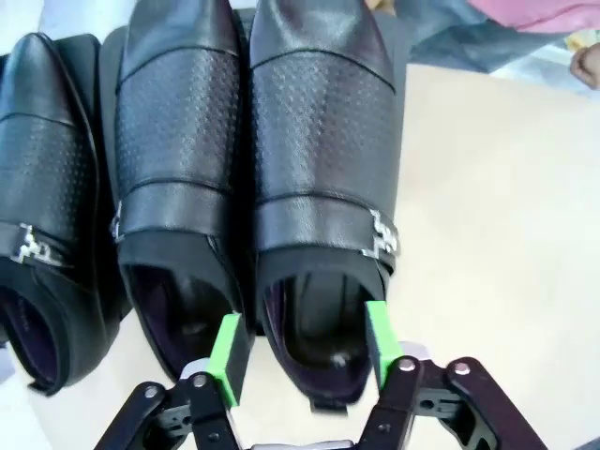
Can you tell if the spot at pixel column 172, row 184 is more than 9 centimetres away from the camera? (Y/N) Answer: Y
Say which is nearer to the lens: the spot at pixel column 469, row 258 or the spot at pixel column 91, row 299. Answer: the spot at pixel column 91, row 299
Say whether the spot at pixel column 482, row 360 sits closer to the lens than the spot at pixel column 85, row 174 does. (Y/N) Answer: N
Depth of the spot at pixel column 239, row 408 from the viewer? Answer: 36.7 centimetres
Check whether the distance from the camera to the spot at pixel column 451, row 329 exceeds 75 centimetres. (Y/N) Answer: N
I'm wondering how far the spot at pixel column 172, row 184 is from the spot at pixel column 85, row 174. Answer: 10.5 centimetres
